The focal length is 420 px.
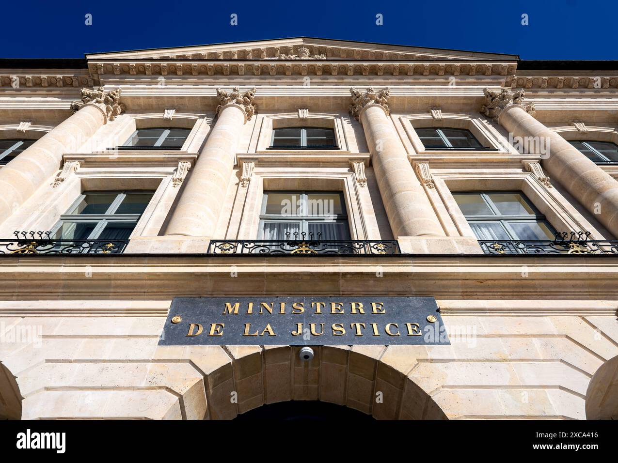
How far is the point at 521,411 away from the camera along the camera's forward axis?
17.7ft

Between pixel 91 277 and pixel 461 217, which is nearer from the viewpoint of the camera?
pixel 91 277

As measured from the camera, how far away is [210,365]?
5.99 meters

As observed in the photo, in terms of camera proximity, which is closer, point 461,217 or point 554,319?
point 554,319

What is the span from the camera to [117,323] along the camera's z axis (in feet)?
22.1

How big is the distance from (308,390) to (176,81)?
14.9 metres

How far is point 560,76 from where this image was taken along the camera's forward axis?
17716mm

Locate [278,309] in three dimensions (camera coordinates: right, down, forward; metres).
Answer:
(-0.50, 1.31, 6.99)

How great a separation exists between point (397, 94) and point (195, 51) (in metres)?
9.43

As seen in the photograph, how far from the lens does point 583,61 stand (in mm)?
17971

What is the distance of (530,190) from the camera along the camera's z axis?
38.3ft

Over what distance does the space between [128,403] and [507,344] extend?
18.1 ft

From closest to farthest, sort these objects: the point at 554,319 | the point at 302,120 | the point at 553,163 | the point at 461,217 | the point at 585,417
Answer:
1. the point at 585,417
2. the point at 554,319
3. the point at 461,217
4. the point at 553,163
5. the point at 302,120

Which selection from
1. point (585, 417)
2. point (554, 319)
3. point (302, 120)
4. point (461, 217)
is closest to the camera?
point (585, 417)

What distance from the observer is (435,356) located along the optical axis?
618 cm

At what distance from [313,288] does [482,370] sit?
2.92 metres

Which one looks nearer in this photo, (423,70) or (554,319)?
(554,319)

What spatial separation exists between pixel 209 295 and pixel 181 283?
0.54 m

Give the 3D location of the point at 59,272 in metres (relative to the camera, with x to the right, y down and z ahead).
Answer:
(-4.32, 0.71, 7.20)

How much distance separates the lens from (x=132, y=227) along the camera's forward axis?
1019 centimetres

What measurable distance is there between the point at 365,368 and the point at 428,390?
0.98 metres

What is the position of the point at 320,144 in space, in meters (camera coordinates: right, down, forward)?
(0.41, -3.19, 15.22)

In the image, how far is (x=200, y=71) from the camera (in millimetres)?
17622
